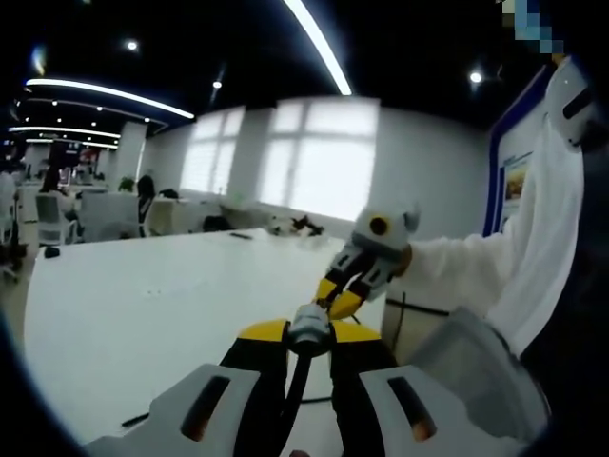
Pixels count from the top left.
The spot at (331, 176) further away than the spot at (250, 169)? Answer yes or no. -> no
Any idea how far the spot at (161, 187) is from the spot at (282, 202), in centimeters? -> 331
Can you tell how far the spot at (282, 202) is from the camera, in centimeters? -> 264
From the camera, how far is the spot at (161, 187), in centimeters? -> 372
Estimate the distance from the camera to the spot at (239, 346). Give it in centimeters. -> 7
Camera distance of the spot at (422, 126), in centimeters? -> 189
